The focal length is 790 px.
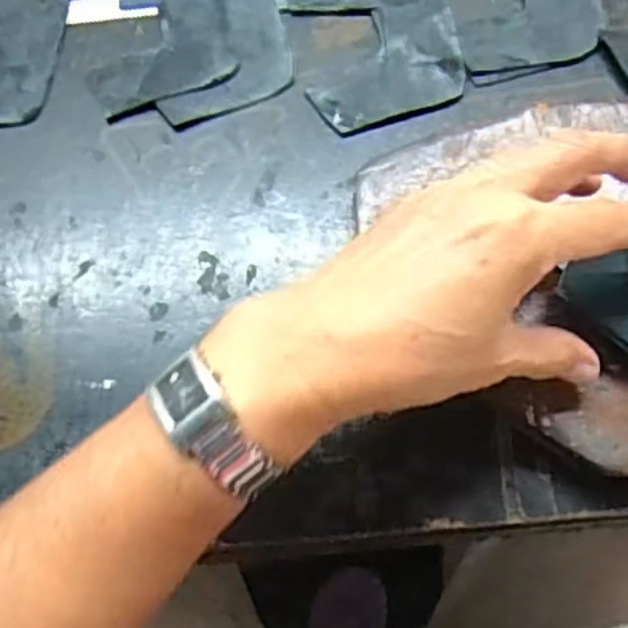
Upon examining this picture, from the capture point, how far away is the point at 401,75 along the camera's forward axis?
0.395m

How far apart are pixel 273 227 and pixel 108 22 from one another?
14.4 centimetres

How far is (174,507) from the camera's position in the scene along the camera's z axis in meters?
0.248

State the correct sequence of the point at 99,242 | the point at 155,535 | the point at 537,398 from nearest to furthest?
the point at 155,535, the point at 537,398, the point at 99,242

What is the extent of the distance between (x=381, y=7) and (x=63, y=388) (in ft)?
0.805

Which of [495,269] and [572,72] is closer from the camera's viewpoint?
[495,269]

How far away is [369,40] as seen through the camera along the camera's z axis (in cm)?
40.7

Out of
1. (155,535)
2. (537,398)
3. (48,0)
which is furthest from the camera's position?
(48,0)

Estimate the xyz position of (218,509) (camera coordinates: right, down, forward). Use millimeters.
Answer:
(-31, 65, 258)

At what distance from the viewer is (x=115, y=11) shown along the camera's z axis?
0.415 metres

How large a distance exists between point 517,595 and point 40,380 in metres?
0.266

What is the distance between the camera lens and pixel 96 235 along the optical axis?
1.226 ft

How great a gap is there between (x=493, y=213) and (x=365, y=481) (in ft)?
0.438

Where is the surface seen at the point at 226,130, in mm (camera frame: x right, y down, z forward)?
(-43, -90, 393)

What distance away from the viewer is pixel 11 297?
0.361m

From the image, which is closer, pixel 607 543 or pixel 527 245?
pixel 527 245

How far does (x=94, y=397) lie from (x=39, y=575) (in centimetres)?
11.3

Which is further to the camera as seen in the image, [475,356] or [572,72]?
[572,72]

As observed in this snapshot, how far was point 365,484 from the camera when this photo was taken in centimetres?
33.5

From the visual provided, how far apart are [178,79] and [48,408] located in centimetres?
17.3

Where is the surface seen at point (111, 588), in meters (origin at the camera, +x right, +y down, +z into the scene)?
(-0.064, 0.087, 0.246)

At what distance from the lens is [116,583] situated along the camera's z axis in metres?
0.247

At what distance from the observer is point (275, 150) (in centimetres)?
39.0
